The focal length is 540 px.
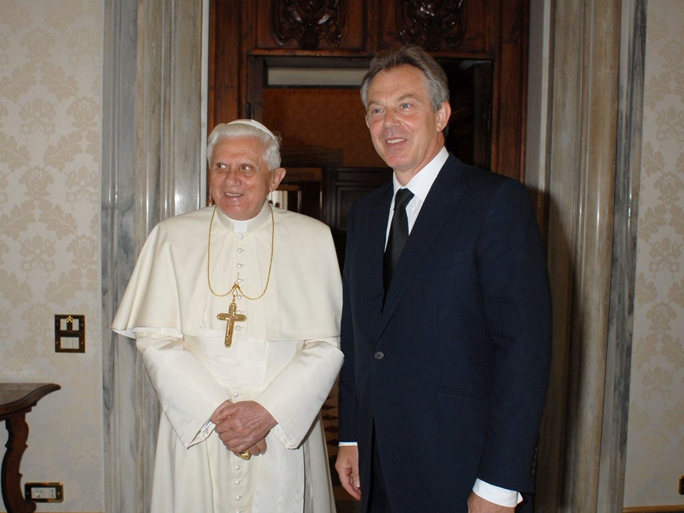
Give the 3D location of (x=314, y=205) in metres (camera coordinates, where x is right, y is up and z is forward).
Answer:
(-0.50, 0.94, 9.97)

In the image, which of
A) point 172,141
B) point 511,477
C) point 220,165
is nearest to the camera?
point 511,477

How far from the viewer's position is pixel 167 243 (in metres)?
2.17

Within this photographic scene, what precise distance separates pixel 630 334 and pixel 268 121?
313 inches

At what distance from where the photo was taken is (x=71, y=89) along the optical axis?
114 inches

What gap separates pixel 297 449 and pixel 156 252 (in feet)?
3.12

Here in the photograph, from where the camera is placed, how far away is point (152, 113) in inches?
110

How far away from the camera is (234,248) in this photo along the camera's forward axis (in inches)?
86.9

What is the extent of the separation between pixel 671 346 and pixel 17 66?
3.90 m

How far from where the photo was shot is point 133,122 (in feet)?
9.37

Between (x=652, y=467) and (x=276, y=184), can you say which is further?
(x=652, y=467)

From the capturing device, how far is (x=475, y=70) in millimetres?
3334

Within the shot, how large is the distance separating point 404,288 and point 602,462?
222 centimetres

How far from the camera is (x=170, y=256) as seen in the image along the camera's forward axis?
217 cm

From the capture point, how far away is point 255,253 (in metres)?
2.21

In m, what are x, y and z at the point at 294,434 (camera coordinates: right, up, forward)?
(-0.17, -0.65, 1.98)

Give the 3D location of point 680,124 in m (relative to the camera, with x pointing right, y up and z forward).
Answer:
(1.89, 0.74, 3.04)

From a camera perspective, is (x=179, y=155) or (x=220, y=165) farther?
(x=179, y=155)

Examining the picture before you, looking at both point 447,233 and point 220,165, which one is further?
point 220,165

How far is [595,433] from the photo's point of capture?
9.59 feet

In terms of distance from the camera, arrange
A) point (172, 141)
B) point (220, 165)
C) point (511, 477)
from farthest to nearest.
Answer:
point (172, 141), point (220, 165), point (511, 477)

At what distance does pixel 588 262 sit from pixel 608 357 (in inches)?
22.3

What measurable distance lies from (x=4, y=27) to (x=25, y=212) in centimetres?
97
